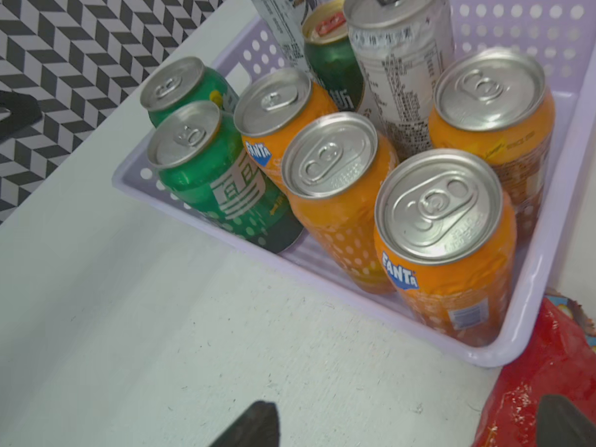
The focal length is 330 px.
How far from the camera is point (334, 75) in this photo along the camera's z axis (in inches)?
9.42

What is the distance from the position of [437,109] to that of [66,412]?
366 millimetres

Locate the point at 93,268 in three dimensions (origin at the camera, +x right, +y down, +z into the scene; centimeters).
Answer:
(-19.9, 4.3, 40.3)

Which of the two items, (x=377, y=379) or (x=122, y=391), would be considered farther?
(x=122, y=391)

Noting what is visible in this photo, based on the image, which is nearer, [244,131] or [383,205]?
[383,205]

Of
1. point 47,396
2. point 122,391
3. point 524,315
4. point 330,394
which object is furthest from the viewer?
point 47,396

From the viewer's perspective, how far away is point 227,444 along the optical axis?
0.273 ft

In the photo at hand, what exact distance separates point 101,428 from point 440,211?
31.1 centimetres

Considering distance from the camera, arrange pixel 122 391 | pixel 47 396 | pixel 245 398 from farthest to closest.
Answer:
pixel 47 396, pixel 122 391, pixel 245 398

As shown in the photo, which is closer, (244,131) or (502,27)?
(244,131)

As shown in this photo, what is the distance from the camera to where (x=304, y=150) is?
0.18 m

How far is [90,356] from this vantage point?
34.9cm

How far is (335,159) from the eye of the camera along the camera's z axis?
6.78 inches

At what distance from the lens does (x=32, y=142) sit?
61.0cm

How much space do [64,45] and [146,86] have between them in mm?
388

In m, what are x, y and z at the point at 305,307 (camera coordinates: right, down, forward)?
(0.010, 0.062, 0.269)

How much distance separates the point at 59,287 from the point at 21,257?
94 millimetres

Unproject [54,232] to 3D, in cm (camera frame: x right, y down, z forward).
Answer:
(-26.9, 0.9, 46.8)

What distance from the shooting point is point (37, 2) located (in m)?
0.56

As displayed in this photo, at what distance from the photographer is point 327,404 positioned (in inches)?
8.91

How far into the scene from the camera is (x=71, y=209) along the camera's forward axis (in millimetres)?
478

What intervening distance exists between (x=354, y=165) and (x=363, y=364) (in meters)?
0.13

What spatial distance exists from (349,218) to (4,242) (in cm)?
49.5
